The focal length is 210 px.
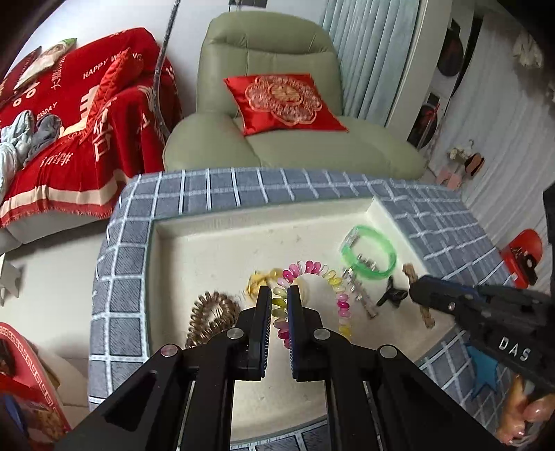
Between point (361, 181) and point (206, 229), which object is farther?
point (361, 181)

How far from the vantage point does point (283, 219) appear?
0.255 meters

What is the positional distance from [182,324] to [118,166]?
2.149 ft

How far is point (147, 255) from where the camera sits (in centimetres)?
16.8

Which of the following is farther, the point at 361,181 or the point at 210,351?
the point at 361,181

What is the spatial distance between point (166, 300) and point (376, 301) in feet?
0.697

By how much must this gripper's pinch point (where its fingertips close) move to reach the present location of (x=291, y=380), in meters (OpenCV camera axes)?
(0.009, 0.083, 0.017)

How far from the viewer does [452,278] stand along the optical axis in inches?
9.80

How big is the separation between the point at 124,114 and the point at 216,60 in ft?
1.794

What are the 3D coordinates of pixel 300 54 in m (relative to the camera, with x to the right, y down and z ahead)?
(0.109, -0.953, 0.809)

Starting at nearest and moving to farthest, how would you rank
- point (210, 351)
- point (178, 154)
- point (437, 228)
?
point (210, 351)
point (437, 228)
point (178, 154)

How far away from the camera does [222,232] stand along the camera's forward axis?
0.236 metres

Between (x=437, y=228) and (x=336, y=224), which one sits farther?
(x=437, y=228)

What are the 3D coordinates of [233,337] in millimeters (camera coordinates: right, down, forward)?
(-18, 39, 76)

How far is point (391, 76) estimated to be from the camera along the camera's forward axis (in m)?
0.754

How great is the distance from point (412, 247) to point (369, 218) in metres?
0.082

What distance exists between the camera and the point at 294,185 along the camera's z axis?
0.322 m

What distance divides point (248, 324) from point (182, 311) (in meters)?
0.115

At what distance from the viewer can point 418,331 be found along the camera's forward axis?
0.617 ft

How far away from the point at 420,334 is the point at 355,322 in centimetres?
9.0

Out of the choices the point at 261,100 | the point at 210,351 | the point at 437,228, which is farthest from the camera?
the point at 261,100

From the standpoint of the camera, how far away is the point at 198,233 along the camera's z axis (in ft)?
0.744

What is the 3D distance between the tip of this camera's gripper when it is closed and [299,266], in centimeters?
2.3

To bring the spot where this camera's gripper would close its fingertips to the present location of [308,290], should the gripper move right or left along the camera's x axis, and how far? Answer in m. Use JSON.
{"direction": "right", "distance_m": 0.027}

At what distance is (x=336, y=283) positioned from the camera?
0.141m

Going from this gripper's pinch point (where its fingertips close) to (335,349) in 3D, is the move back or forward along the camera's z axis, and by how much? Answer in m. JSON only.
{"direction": "back", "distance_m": 0.062}

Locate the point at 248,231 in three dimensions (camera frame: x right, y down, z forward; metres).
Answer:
(-0.036, -0.007, 0.243)
